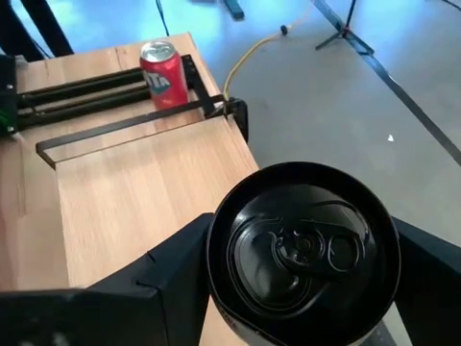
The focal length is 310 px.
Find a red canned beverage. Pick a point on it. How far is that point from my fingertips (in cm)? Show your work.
Where the fingertips would meet: pixel (305, 225), depth ≈ 10.9 cm
Red canned beverage: pixel (160, 59), depth ≈ 48.3 cm
Ahead = object depth - fingertip depth = 48.3 - 10.9 = 37.4 cm
Right of the fingertips ≈ -18.9 cm
Down from the fingertips ≈ -19.6 cm
Total distance = √(ahead² + right² + down²) = √(37.4² + (-18.9)² + (-19.6)²) = 46.3 cm
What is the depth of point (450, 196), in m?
1.560
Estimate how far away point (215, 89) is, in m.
0.613
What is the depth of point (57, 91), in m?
0.568
